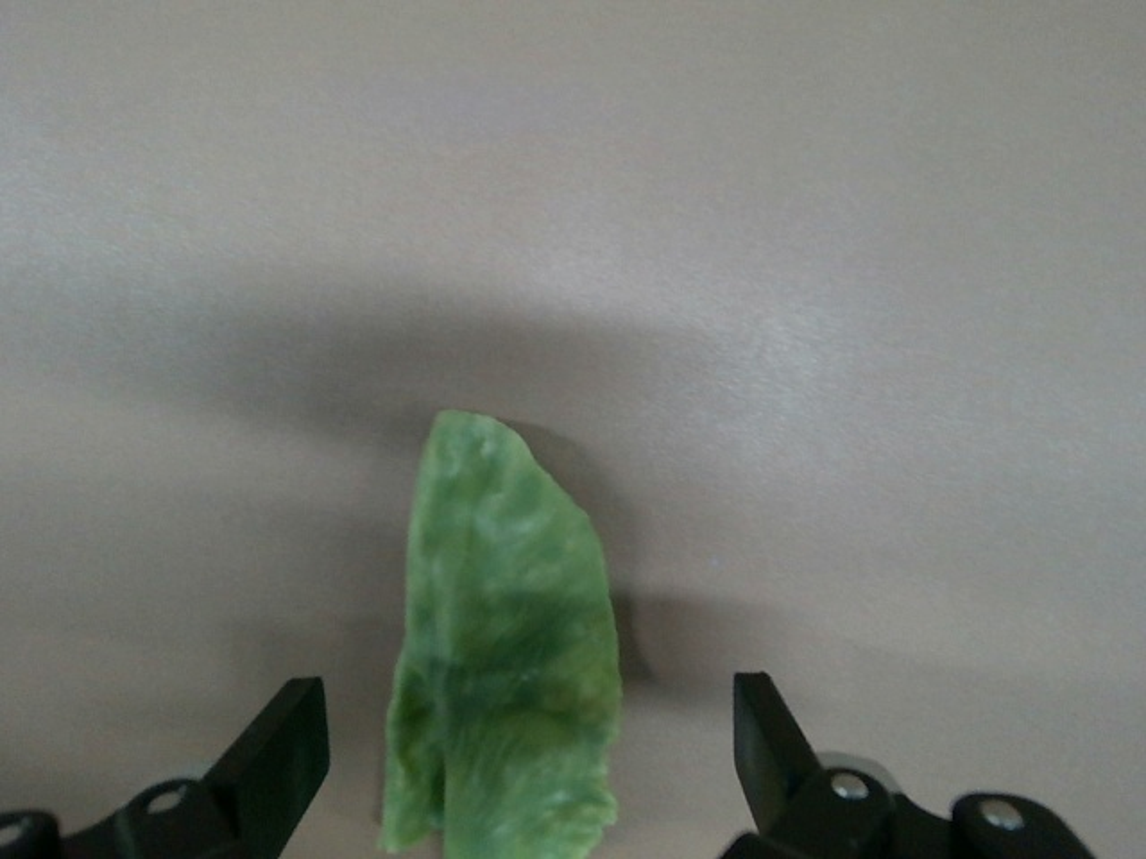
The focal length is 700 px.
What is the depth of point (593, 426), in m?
0.177
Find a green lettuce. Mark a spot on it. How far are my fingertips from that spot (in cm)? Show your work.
Where the fingertips would meet: pixel (531, 684), depth ≈ 16.4 cm
Green lettuce: pixel (504, 720), depth ≈ 16.5 cm
Ahead = object depth - fingertip depth = 16.5 - 16.4 = 0.1 cm
Right of the fingertips ≈ -0.7 cm
Down from the fingertips ≈ 0.9 cm
Distance = √(ahead² + right² + down²) = √(0.1² + (-0.7)² + 0.9²) = 1.1 cm
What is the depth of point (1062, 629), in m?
0.181
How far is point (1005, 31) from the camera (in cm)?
16.8
